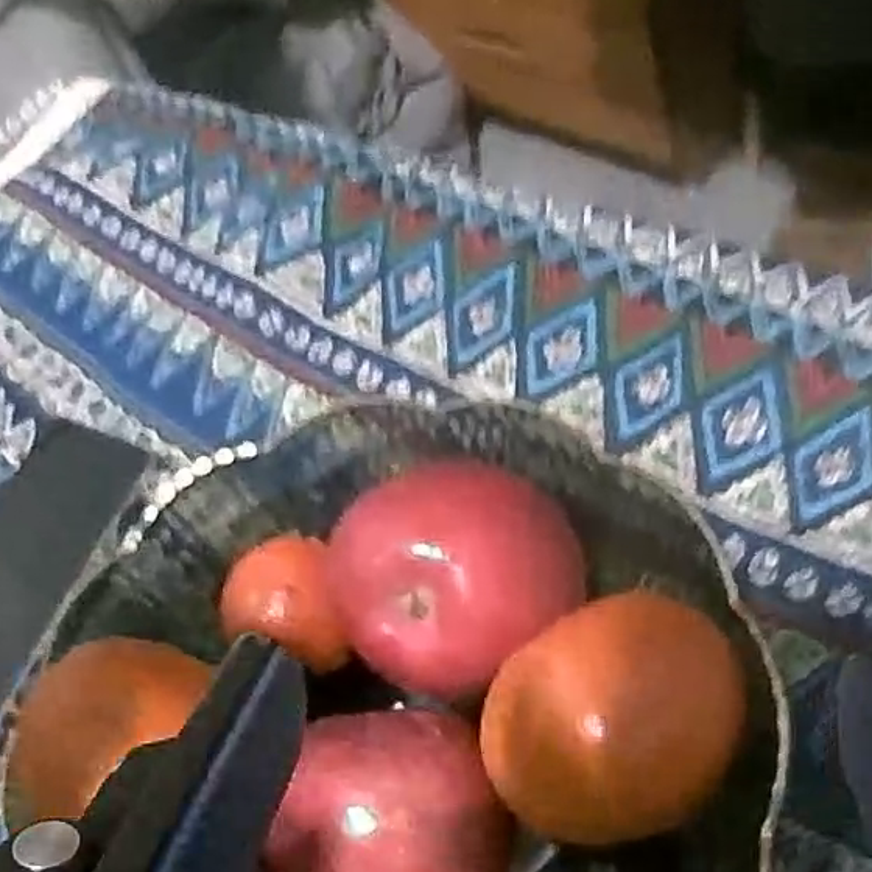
Toward the red fruit @ (455, 564), the dull orange fruit @ (611, 726) must move in the image in this vertical direction: up.
Relative to the red fruit @ (455, 564), the dull orange fruit @ (611, 726) is on the right in the image.
